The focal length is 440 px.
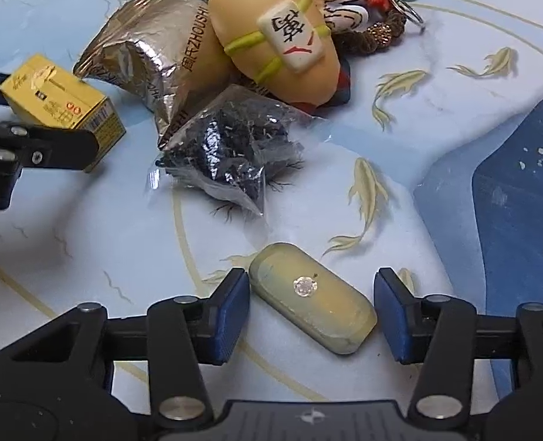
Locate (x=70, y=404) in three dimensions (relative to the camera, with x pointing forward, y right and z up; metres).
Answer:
(0.057, -0.030, -0.028)

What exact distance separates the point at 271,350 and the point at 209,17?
16.3cm

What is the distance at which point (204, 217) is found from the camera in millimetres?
194

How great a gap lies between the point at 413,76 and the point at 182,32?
0.415ft

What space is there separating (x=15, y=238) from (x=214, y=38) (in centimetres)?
14.3

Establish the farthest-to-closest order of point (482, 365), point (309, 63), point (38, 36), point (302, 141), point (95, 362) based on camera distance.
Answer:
point (38, 36) > point (302, 141) > point (309, 63) > point (482, 365) > point (95, 362)

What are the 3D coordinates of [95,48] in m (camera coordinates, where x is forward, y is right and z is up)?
(0.191, -0.088, 0.082)

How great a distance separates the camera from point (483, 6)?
0.252m

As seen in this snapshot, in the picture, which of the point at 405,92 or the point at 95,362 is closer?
the point at 95,362

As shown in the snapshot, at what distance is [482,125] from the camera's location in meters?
0.206

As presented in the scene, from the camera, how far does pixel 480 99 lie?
21.4 cm

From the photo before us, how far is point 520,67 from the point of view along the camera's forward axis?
0.733 feet

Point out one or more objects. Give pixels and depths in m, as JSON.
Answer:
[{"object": "tan plush", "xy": [281, 41], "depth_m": 0.175}, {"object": "silver foil packet", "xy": [152, 53], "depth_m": 0.187}, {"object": "pale yellow-green case", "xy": [313, 306], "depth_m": 0.157}]

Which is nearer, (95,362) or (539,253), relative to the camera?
(95,362)

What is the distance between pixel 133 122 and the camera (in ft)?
0.730

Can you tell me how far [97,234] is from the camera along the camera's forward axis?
0.194 meters

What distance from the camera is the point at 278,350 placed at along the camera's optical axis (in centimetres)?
16.6

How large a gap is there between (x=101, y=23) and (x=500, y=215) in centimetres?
27.8
